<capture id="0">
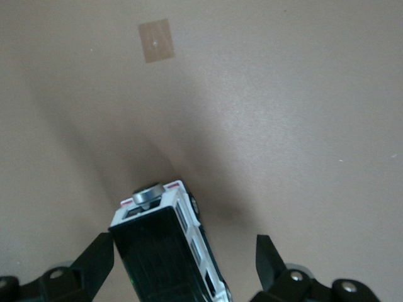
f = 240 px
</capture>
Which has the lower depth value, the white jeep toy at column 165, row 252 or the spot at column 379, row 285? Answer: white jeep toy at column 165, row 252
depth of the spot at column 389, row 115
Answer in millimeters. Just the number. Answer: 187
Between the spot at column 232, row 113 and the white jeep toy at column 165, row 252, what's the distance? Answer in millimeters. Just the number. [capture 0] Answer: 110
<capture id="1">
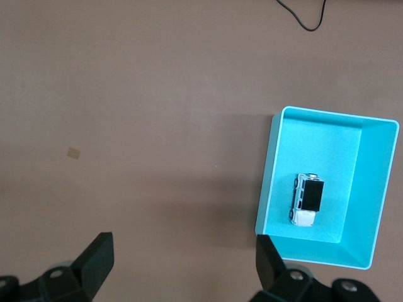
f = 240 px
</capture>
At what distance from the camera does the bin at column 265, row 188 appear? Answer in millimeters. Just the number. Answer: 553
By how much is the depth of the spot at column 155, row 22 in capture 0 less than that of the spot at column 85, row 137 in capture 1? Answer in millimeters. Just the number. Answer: 414
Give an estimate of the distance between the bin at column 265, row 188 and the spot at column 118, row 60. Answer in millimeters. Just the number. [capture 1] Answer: 461
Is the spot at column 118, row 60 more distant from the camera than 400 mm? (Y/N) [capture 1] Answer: Y.
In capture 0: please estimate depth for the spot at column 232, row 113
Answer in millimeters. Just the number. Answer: 189
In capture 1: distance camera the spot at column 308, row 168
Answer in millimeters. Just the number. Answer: 597
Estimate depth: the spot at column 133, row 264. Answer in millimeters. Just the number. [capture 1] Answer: 622
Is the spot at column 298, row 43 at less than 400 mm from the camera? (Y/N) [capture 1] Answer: N.
